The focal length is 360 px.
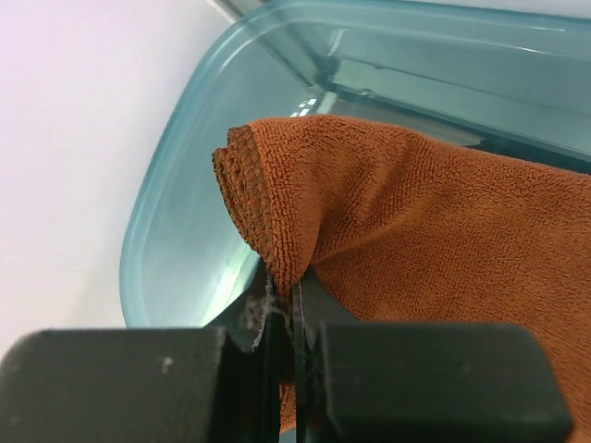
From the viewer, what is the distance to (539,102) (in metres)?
0.182

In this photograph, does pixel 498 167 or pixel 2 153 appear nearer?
pixel 498 167

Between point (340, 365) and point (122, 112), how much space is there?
0.804 feet

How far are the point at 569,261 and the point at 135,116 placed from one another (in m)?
0.258

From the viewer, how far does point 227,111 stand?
0.275 meters

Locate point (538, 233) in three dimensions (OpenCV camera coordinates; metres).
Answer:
(0.108, 0.005, 0.159)

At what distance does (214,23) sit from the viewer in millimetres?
251

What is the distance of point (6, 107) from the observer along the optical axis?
18.8 cm

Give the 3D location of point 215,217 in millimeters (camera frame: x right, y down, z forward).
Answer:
(-65, -3, 298)

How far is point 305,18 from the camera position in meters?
0.226

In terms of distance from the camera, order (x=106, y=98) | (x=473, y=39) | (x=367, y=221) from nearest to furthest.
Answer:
1. (x=367, y=221)
2. (x=473, y=39)
3. (x=106, y=98)

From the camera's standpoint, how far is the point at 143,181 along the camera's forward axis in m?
0.264

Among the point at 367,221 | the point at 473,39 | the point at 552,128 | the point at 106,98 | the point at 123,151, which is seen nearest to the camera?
the point at 367,221

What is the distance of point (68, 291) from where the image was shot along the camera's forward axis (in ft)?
0.847

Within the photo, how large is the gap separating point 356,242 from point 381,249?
0.043 ft

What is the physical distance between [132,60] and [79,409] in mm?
240

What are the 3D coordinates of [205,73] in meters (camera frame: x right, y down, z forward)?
(-0.064, -0.105, 0.257)

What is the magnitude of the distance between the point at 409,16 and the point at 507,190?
0.328 feet

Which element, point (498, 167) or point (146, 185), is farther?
point (146, 185)

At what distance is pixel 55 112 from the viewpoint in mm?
205

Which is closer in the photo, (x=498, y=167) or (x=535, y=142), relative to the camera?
(x=498, y=167)

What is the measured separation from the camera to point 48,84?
197mm

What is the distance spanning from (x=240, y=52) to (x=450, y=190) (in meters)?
0.183
